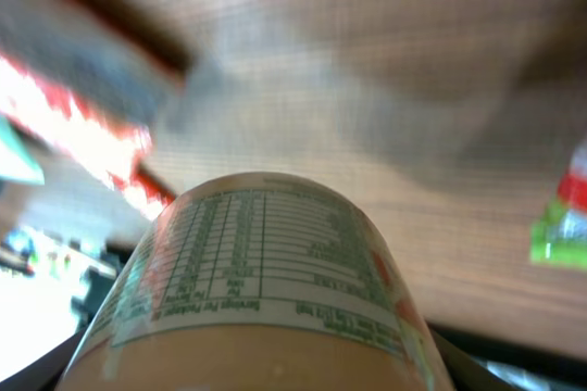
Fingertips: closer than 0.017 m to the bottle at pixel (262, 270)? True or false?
False.

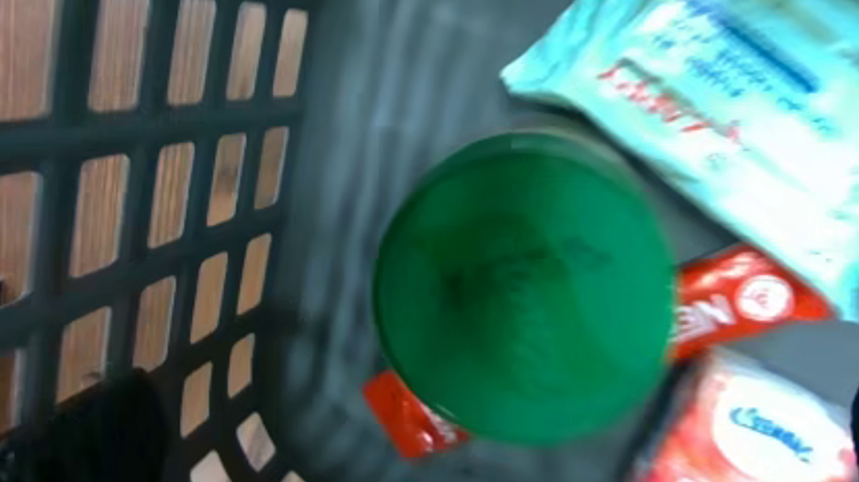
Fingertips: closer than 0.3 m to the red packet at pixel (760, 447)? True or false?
True.

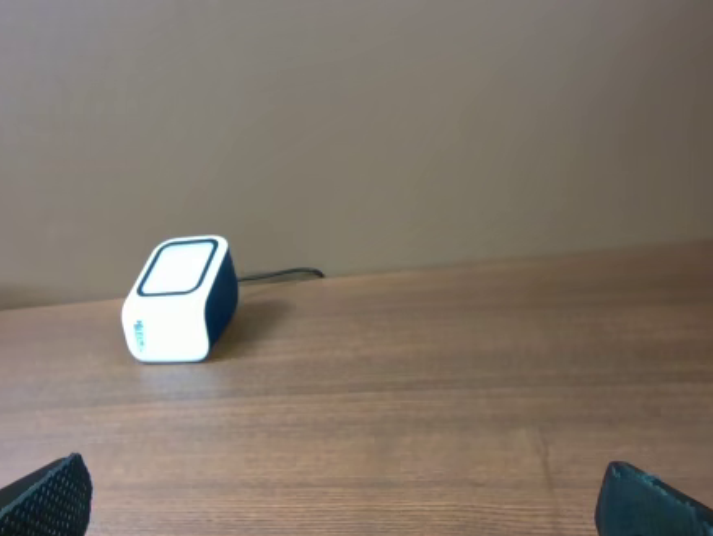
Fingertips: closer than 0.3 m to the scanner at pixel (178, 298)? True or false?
False.

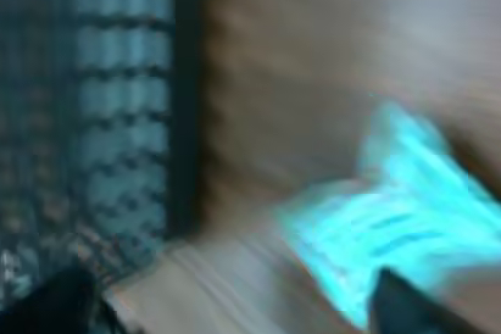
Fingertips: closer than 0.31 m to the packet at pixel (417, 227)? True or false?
True.

